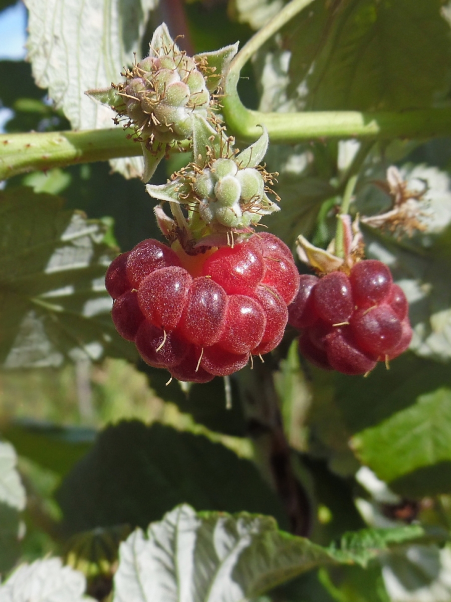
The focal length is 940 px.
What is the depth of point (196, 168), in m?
0.091
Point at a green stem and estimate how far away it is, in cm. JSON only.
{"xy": [342, 212], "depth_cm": 11.6}
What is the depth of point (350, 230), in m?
0.111
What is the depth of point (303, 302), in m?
0.106
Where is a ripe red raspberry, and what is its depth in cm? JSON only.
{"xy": [202, 303], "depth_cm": 9.0}
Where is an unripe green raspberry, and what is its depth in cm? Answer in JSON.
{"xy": [164, 96], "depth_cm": 9.1}
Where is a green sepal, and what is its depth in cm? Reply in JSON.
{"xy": [204, 139], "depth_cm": 9.3}
